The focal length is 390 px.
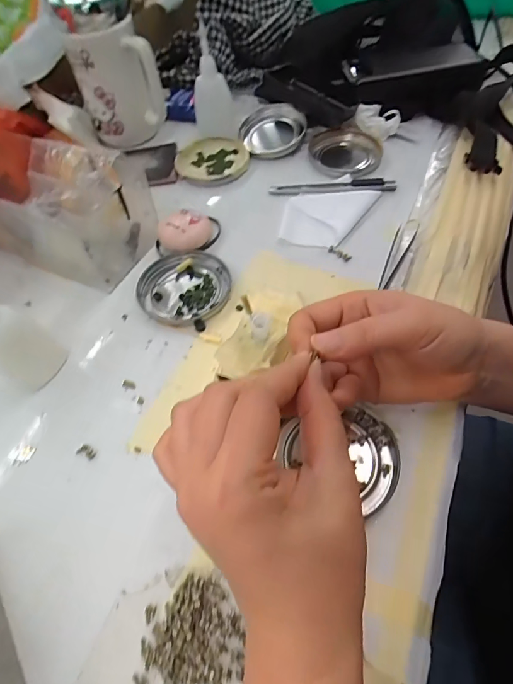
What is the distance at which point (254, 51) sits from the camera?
526mm

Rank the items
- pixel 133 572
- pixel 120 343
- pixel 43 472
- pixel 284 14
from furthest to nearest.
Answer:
1. pixel 284 14
2. pixel 120 343
3. pixel 43 472
4. pixel 133 572

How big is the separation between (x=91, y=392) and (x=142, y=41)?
1.144 feet

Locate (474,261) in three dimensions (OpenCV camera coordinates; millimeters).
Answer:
(187, -69, 334)

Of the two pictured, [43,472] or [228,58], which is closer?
[43,472]

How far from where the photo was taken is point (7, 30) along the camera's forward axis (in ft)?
1.369

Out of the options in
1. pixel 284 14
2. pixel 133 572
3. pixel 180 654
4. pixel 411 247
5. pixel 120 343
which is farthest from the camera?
pixel 284 14

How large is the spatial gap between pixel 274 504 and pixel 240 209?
0.320 m

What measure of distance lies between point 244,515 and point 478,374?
175mm

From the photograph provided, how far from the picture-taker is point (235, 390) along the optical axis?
0.545 feet

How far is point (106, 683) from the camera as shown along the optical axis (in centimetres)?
19.7

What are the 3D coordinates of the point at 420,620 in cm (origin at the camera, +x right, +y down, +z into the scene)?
(8.6, 14.6, 20.4)

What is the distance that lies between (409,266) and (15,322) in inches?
12.08

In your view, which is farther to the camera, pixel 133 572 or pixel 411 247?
pixel 411 247

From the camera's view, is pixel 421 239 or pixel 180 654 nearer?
pixel 180 654

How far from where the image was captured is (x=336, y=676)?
5.54 inches

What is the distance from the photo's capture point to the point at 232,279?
13.49 inches

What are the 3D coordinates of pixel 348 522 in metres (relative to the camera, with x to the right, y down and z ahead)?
(0.036, 0.071, 0.152)

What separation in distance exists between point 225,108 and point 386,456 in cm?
42.4

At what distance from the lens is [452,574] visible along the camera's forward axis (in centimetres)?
35.1

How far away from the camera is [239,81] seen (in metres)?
0.509

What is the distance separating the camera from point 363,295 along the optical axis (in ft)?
0.784

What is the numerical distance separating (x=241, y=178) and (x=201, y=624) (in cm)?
38.7
